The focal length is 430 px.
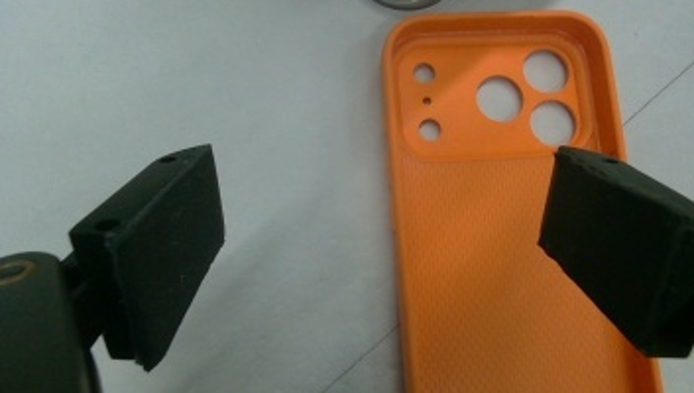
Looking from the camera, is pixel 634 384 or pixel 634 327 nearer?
pixel 634 327

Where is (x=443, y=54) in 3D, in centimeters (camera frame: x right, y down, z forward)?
(3.3, -4.9, 14.8)

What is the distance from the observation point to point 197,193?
0.092 meters

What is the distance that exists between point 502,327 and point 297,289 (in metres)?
0.065

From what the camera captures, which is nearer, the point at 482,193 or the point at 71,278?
the point at 71,278

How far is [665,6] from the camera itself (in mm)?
157

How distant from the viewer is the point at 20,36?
0.480ft

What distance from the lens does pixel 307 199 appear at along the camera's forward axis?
0.139 metres

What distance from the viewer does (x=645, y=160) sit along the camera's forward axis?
0.477 feet

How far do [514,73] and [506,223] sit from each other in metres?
0.053

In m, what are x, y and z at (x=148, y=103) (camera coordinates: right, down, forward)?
(-0.066, -0.031, 0.143)

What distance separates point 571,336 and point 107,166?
15.9 centimetres

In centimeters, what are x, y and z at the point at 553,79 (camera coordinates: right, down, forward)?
(7.3, -4.1, 15.0)

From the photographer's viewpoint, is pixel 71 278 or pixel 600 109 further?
pixel 600 109

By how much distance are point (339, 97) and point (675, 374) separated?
0.463 ft

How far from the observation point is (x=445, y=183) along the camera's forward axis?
140 mm

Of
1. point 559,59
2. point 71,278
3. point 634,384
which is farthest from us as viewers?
point 559,59

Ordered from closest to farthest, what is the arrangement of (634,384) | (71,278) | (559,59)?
(71,278), (634,384), (559,59)

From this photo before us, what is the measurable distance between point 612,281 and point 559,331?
0.194ft

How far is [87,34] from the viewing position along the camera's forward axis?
147 mm

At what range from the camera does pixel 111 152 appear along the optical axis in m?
0.139

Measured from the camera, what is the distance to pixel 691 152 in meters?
0.147

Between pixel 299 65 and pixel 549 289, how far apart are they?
111 mm
